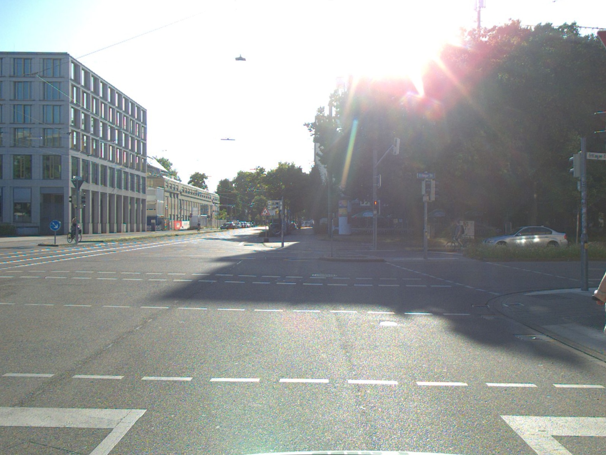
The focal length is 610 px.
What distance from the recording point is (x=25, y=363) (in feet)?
22.4

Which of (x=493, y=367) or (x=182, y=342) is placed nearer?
(x=493, y=367)

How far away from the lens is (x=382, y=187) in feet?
163

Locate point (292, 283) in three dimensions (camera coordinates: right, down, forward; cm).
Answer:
(-28, 143, 1641)

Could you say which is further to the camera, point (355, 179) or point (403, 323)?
point (355, 179)

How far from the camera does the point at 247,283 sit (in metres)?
16.2

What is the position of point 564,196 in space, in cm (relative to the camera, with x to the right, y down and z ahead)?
(1775, -200, 4077)

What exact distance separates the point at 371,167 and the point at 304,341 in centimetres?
3782

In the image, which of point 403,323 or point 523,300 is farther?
point 523,300

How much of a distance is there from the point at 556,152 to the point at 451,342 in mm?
40134

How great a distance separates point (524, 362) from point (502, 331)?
2151 millimetres

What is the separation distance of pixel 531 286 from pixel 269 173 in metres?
63.3

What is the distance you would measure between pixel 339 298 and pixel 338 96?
39642 millimetres

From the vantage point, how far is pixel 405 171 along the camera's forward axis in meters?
44.3

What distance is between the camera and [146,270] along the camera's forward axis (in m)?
19.3

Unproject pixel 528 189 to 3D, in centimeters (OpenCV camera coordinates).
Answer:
(1827, -297, 4889)

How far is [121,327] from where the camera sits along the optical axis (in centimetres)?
916

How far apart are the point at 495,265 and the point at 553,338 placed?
13556 millimetres

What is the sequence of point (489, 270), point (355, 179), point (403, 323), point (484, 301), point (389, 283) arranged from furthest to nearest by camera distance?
point (355, 179) → point (489, 270) → point (389, 283) → point (484, 301) → point (403, 323)

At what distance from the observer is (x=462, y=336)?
890 centimetres

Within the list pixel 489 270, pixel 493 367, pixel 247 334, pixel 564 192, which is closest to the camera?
pixel 493 367

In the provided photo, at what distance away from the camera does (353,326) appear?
9.58 metres

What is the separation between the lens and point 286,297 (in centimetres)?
1337
